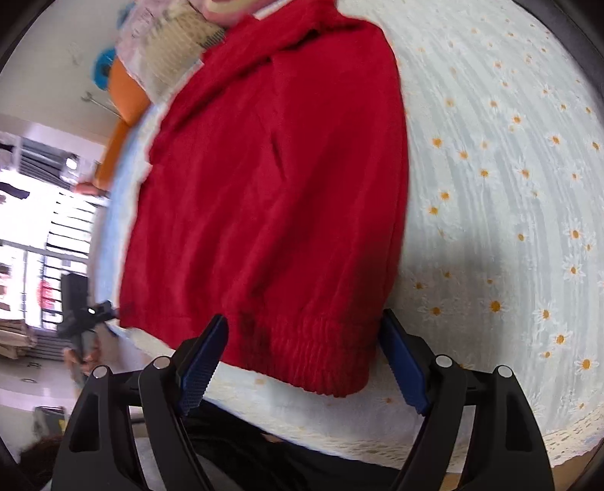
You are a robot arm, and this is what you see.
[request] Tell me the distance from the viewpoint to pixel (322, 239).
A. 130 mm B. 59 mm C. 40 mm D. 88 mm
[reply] A
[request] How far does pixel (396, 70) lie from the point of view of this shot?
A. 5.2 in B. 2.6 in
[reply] A
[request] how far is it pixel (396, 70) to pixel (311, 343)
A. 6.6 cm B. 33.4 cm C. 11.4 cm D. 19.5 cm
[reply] D
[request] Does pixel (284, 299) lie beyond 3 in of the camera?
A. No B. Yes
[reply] B
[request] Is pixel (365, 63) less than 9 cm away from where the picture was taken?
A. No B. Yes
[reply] A
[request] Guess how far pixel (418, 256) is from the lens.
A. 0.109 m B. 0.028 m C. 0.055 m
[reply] A
